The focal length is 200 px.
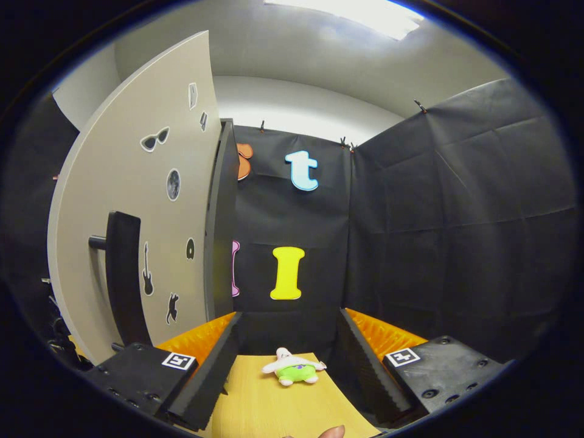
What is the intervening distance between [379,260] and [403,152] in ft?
2.00

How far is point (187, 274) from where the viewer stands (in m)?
0.28

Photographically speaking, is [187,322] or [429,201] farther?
[429,201]

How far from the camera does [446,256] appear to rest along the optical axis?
54.2 cm

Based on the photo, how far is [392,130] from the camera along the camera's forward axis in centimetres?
84.2

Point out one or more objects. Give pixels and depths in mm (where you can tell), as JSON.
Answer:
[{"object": "door handle", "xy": [126, 286]}, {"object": "small plush toy", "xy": [293, 370], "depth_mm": 487}]

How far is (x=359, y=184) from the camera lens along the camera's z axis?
1.09 m

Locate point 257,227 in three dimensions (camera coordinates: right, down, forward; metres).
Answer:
(-0.174, 0.046, 0.959)

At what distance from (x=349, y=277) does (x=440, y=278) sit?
0.56 metres

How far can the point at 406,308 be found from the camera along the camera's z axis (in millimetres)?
646

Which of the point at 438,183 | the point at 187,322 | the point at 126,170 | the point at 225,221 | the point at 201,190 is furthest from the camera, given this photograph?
the point at 438,183

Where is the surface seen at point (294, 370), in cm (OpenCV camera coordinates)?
(1.1, 59.8, 48.7)

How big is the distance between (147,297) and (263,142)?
1055 millimetres

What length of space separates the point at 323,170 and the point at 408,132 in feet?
1.82

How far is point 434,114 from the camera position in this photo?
579 millimetres

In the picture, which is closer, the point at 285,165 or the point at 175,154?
the point at 175,154

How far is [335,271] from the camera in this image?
3.482ft

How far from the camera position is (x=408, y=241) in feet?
2.38
